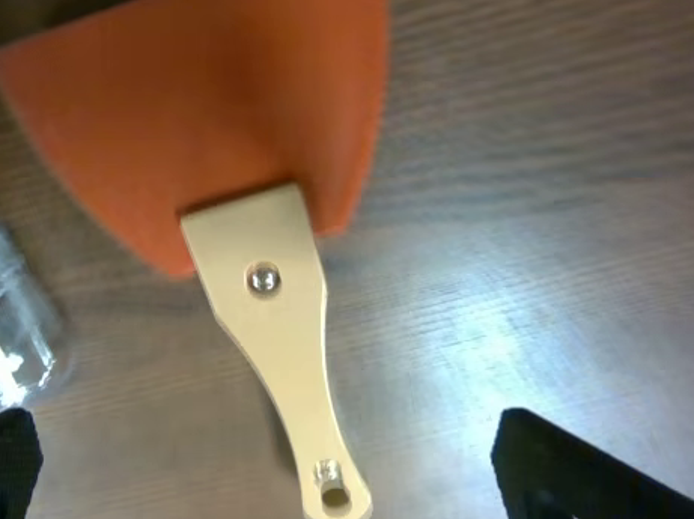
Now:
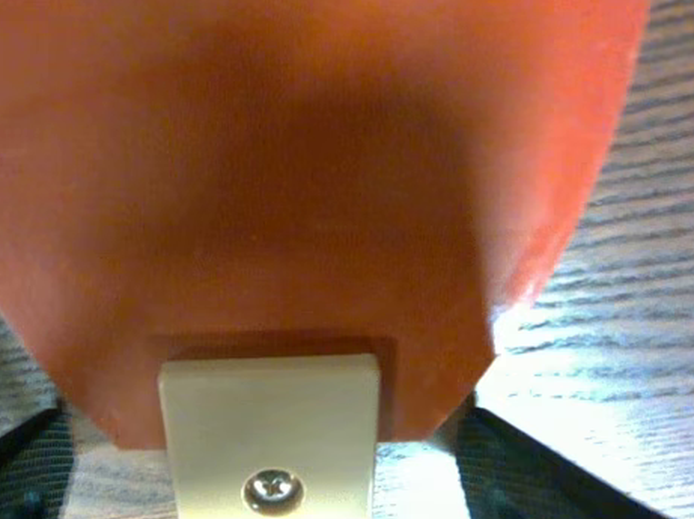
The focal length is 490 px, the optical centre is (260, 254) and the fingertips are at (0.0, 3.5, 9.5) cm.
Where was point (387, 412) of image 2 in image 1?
[315, 215]
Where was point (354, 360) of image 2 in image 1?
[286, 188]
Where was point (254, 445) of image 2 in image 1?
[243, 243]
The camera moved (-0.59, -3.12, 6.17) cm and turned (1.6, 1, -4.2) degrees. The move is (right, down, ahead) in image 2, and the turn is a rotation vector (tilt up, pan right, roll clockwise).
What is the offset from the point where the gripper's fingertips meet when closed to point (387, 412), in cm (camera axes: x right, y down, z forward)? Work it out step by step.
Match in image 1: (315, 215)
Lens distortion: small
Corrected for the turn = (315, 215) rotated by (-1.6, -1, 4.2) degrees = (308, 233)
Shift in y = 233 - 412 = -179 px
Pixels from centre = 233 - 254 = -21 px
Depth = (focal length × move down - pixels from centre × move ahead) / shift = (490 × (-3.12) - (-21) × 6.17) / (-179) = (-1528.8 - (-129.57)) / (-179) = -1399.23 / (-179) = 7.8 cm
Right of the camera = (x - centre x) × depth / focal length = (387 - 260) × 7.8 / 490 = 2.0 cm
Down from the camera = (y - centre y) × depth / focal length = (412 - 254) × 7.8 / 490 = 2.5 cm
From the fingertips = (right, down, depth) - fingertips = (2.0, 2.5, 7.8) - (0.0, 3.5, 9.5) = (2.0, -1.0, -1.7) cm
Would the fingertips close on that exact spot? maybe
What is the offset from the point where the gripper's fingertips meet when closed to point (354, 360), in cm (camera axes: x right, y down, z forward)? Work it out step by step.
Match in image 1: (286, 188)
Lens distortion: small
Corrected for the turn = (286, 188) rotated by (-1.6, -1, 4.2) degrees = (282, 204)
Shift in y = 204 - 360 = -156 px
Pixels from centre = 204 - 254 = -50 px
Depth = (focal length × move down - pixels from centre × move ahead) / shift = (490 × (-3.12) - (-50) × 6.17) / (-156) = (-1528.8 - (-308.5)) / (-156) = -1220.3 / (-156) = 7.8 cm
Right of the camera = (x - centre x) × depth / focal length = (354 - 260) × 7.8 / 490 = 1.5 cm
Down from the camera = (y - centre y) × depth / focal length = (360 - 254) × 7.8 / 490 = 1.7 cm
From the fingertips = (right, down, depth) - fingertips = (1.5, 1.7, 7.8) - (0.0, 3.5, 9.5) = (1.5, -1.8, -1.7) cm
Would the fingertips close on that exact spot? no
